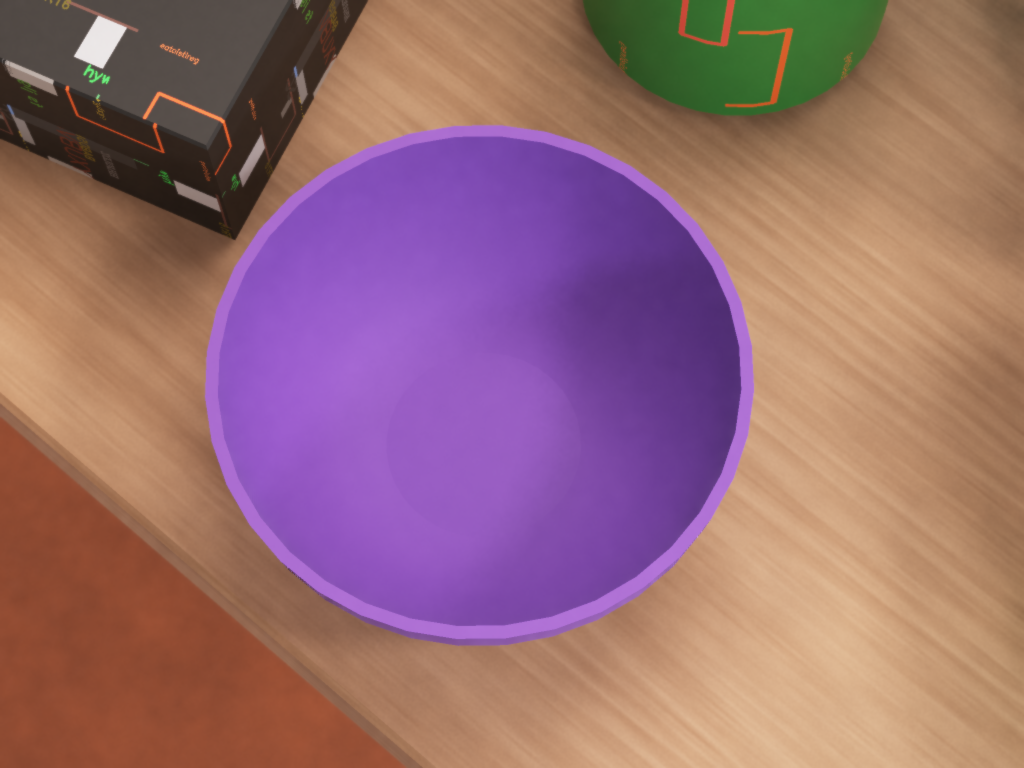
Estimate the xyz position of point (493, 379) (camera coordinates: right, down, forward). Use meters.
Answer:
(-0.005, -0.001, 0.579)

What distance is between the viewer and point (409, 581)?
55.1 cm

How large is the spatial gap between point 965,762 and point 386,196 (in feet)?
0.663

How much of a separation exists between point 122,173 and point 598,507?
0.155 m

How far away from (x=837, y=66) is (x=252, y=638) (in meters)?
0.969

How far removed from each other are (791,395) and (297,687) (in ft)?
3.102

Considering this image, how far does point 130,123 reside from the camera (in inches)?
21.75

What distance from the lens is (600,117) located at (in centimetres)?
61.0

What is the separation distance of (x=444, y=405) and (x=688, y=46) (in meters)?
0.113

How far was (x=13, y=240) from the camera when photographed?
0.598 metres

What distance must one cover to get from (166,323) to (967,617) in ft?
0.732

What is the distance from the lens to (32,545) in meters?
1.515

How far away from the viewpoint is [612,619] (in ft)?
1.839

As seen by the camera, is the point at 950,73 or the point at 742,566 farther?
the point at 950,73

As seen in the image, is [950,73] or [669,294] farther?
[950,73]

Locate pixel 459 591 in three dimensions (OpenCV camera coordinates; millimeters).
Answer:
(-13, 52, 551)

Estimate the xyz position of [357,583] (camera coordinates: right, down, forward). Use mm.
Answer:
(-38, 49, 538)

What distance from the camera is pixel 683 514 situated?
535 millimetres

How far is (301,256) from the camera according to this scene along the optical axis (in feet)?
1.813

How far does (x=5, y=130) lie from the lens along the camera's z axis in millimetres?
600

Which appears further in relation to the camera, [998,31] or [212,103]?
[998,31]
